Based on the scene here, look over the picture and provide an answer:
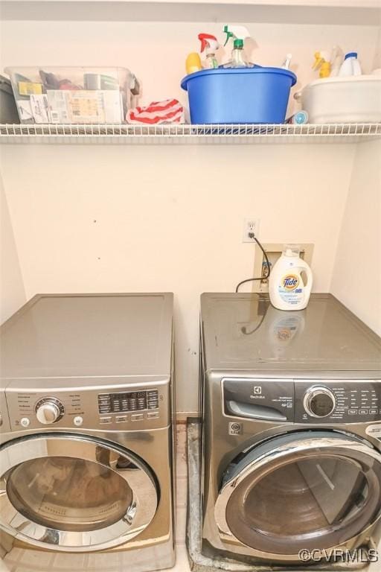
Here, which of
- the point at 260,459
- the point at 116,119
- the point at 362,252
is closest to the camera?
the point at 260,459

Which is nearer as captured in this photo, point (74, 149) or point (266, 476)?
point (266, 476)

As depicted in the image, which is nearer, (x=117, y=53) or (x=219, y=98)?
(x=219, y=98)

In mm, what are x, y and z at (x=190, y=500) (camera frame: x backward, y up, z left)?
(-1430, -962, -2)

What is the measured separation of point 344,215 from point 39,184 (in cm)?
139

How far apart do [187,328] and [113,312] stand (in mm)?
456

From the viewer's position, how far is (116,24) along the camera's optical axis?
1.23 meters

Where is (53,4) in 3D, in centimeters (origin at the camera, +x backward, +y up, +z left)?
(-116, 103, 50)

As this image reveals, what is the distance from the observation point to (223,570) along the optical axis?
1204mm

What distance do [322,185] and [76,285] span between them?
1258 millimetres

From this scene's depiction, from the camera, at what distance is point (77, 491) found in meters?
1.10

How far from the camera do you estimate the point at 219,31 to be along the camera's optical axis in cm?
123

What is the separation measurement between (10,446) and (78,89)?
1.15 metres

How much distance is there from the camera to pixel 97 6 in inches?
46.0

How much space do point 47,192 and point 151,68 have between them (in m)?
0.68

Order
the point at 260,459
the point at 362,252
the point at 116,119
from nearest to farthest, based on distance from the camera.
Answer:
the point at 260,459 < the point at 116,119 < the point at 362,252

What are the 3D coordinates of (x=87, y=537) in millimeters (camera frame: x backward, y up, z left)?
(-1096, -866, 355)

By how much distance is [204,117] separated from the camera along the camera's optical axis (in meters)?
1.08

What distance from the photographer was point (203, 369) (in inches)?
42.4

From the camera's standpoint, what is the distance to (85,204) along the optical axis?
145cm

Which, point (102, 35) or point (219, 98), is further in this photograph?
point (102, 35)

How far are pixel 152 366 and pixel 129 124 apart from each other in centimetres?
82

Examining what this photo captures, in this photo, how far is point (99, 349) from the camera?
1101 millimetres
